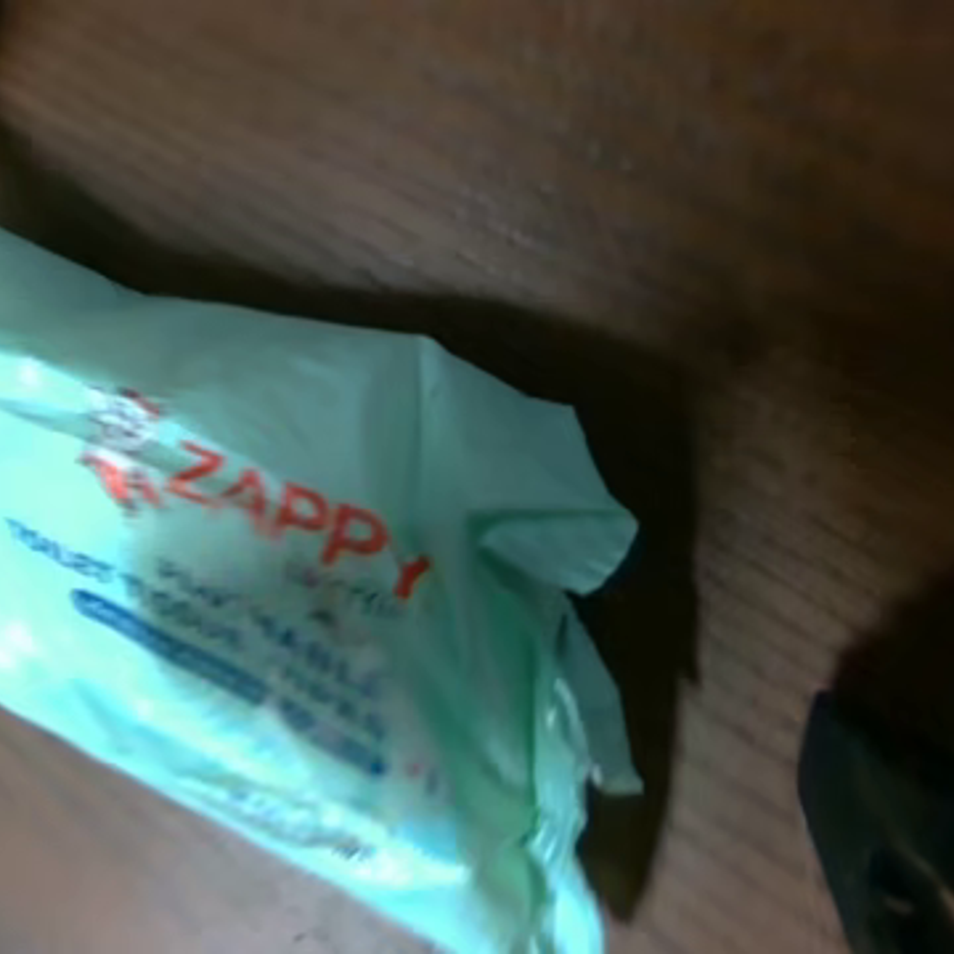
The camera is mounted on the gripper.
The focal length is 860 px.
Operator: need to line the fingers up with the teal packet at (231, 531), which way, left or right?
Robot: Left.
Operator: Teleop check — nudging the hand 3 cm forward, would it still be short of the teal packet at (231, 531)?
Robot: No.
